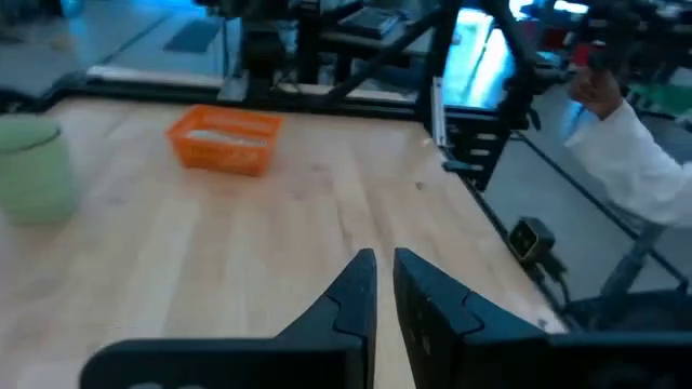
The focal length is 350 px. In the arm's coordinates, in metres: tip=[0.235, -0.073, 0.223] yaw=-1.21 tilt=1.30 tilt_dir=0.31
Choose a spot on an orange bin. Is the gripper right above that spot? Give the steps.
Orange bin: pixel (229, 146)
Spot straight below the gripper: below the image
Gap right in the image ≈ -0.151 m
Gap up in the image ≈ 0.363 m
Image right, in the arm's axes = (cos(yaw), sin(yaw)) = (cos(-1.21), sin(-1.21)) = (0.353, -0.936)
Image up, in the arm's axes = (-sin(yaw), cos(yaw)) = (0.936, 0.353)
Move = gap right × image right + gap up × image up = -0.151 × (0.353, -0.936) + 0.363 × (0.936, 0.353) = (0.286, 0.269) m
Goal = tip + move = (0.235, -0.073) + (0.286, 0.269) = (0.521, 0.196) m
Length of the move = √(0.286² + 0.269²) = 0.393 m
Lined up (within 0.02 m)? 0.393 ≥ 0.02, so no
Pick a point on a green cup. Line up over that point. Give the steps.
Green cup: pixel (37, 177)
Spot straight below the gripper: below the image
Gap right in the image ≈ -0.310 m
Gap up in the image ≈ 0.225 m
Image right, in the arm's axes = (cos(yaw), sin(yaw)) = (cos(-1.21), sin(-1.21)) = (0.353, -0.936)
Image up, in the arm's axes = (-sin(yaw), cos(yaw)) = (0.936, 0.353)
Move = gap right × image right + gap up × image up = -0.310 × (0.353, -0.936) + 0.225 × (0.936, 0.353) = (0.101, 0.370) m
Goal = tip + move = (0.235, -0.073) + (0.101, 0.370) = (0.336, 0.297) m
Length of the move = √(0.101² + 0.370²) = 0.384 m
Already lined up (within 0.02 m)? 0.384 ≥ 0.02, so no
